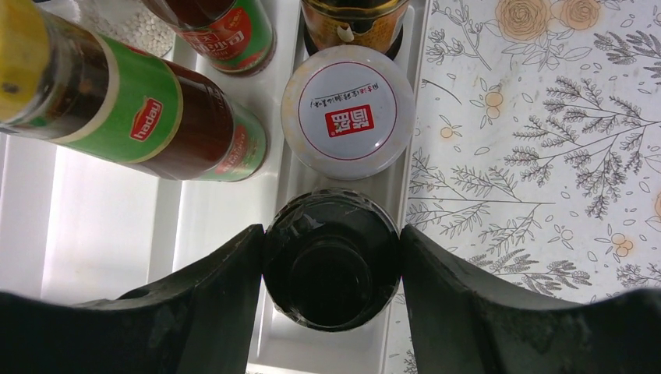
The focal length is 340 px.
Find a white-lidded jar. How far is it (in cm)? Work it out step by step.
Location: (348, 112)
Opposite edges: (348, 45), (348, 180)
Size in pixels = 180 - 45 = 135 px
True size: about 6.0 cm
Depth = focal length * true size / size in pixels = 340 * 6.0 / 135 = 15.1 cm
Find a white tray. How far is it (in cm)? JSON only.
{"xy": [106, 226], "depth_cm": 25.5}
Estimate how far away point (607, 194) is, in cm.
24.4
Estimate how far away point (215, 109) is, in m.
0.15
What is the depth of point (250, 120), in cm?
20.1
